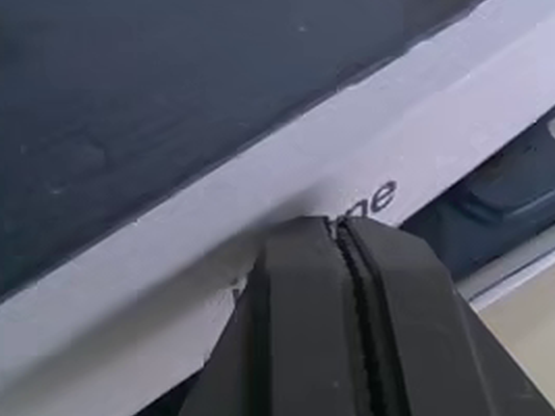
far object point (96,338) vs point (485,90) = Point (485,90).
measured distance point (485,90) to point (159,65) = 0.044 m.
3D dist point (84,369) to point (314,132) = 0.038 m.
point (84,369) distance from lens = 0.092 m.
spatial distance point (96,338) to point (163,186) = 0.018 m.
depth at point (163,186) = 0.090 m.
